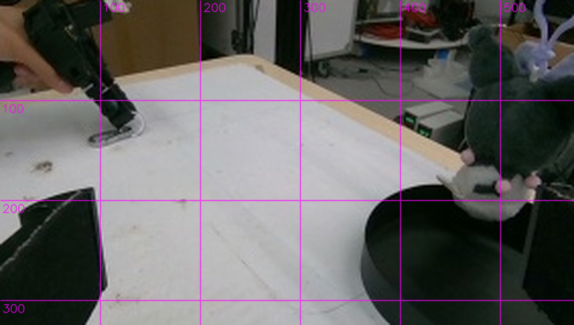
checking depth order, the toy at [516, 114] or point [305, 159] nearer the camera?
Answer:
The toy at [516, 114]
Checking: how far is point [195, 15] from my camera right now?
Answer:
~205.1 centimeters
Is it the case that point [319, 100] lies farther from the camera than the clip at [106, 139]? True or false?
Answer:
True
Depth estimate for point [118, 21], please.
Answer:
~185.7 centimeters
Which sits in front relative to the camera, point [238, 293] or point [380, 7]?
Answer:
Point [238, 293]
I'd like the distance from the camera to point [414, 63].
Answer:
~289.9 centimeters
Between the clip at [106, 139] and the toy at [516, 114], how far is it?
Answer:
~38.6 centimeters
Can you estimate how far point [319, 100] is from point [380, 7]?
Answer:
~275.5 centimeters
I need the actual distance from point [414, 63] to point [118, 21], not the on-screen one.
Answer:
~184.7 centimeters
